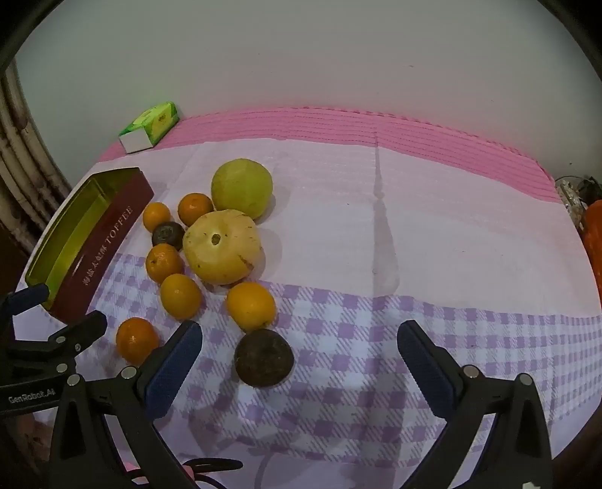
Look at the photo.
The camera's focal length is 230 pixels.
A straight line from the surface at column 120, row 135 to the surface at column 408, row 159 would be 581 millimetres long.
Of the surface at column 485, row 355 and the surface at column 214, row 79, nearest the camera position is the surface at column 485, row 355.
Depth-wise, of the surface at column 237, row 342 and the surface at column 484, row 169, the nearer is the surface at column 237, row 342.
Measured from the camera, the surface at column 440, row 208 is 245 millimetres away.
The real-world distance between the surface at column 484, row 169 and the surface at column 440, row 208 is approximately 187 millimetres.
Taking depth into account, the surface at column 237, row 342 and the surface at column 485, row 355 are 218 millimetres apart.
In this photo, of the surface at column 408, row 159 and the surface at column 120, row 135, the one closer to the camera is the surface at column 408, row 159.
